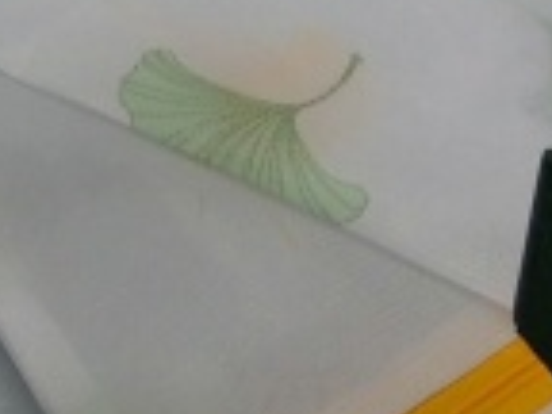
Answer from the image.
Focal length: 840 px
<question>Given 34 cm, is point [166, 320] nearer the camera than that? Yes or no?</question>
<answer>Yes.</answer>
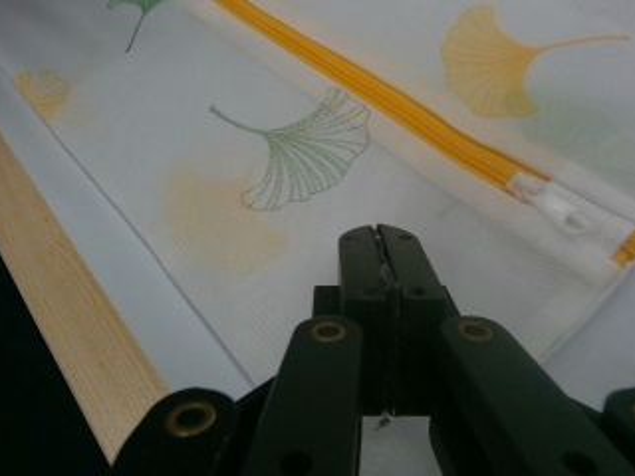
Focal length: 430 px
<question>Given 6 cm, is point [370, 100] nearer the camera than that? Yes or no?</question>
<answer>No.</answer>
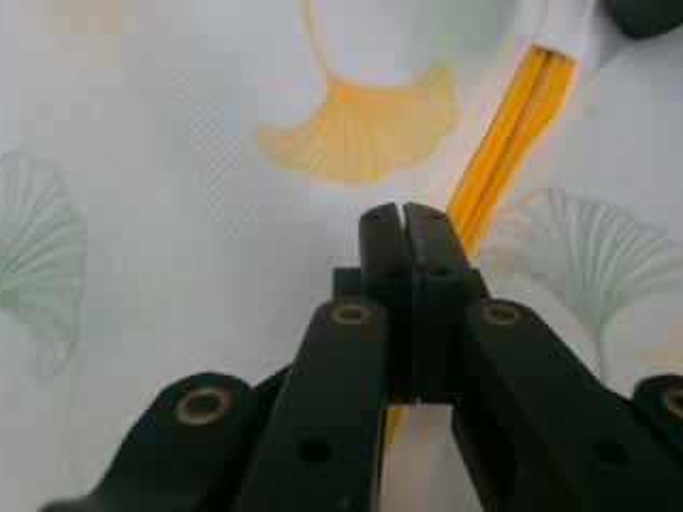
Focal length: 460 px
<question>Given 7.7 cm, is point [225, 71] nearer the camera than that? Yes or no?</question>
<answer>No.</answer>
